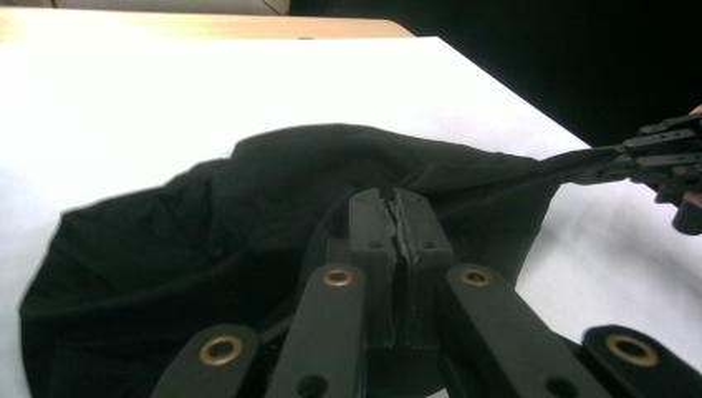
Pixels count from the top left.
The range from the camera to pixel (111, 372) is 15 cm.
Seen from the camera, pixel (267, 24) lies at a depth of 48 cm.
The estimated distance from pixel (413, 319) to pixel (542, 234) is 30 cm.
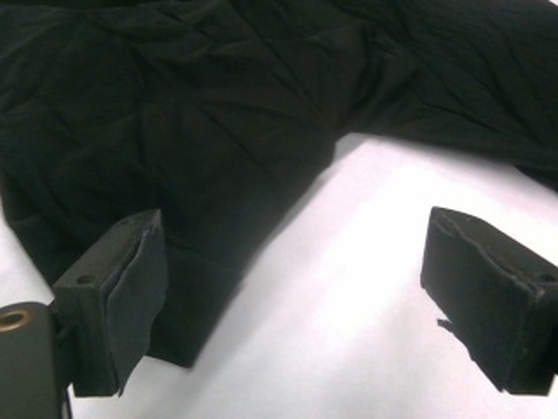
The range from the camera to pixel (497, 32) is 28 cm.
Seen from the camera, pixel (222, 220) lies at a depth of 15 cm.
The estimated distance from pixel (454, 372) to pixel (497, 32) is 25 cm.
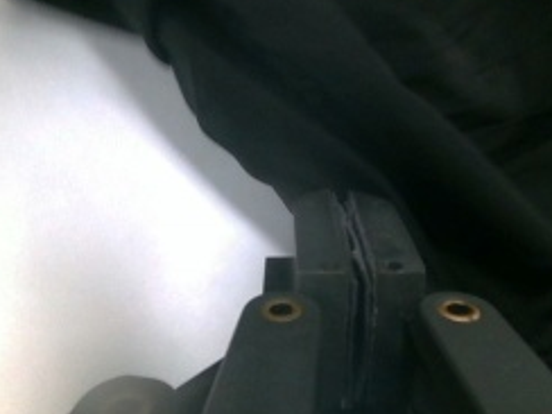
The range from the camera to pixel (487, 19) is 16 cm.
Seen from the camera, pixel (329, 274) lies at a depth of 8 cm.
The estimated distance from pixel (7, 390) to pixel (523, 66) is 17 cm.
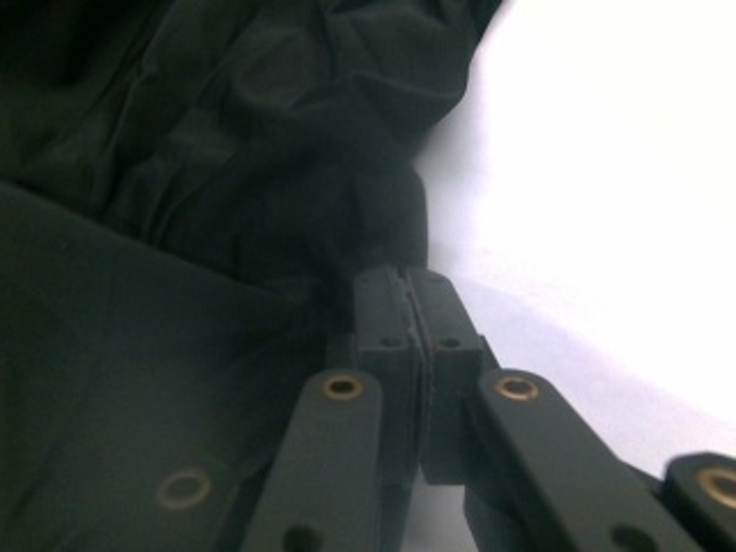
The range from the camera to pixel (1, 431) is 11 cm.
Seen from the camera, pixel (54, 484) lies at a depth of 10 cm.
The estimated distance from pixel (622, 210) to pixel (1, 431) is 17 cm.
